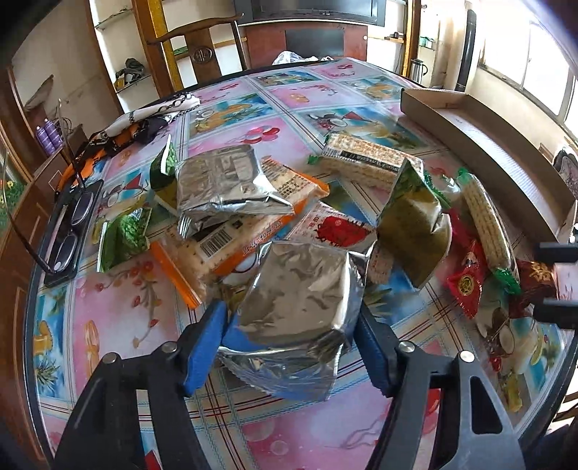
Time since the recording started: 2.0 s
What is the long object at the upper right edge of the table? It is a long, open brown box or tray with a pale interior.
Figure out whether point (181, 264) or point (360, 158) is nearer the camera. point (181, 264)
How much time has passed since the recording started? 2.0 s have passed since the recording started.
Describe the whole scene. Two dark gripper fingers with bluish tips reach over a table with a colourful floral pattern, close to a shiny silver packet. More packets in silver, orange, green, gold and red are scattered around it. A wooden chair back and windows can be seen in the background.
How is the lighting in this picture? Bright, with daylight from the windows.
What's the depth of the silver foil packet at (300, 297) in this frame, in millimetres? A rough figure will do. 96 mm
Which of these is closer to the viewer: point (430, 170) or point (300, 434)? point (300, 434)
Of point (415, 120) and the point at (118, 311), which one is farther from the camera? point (415, 120)
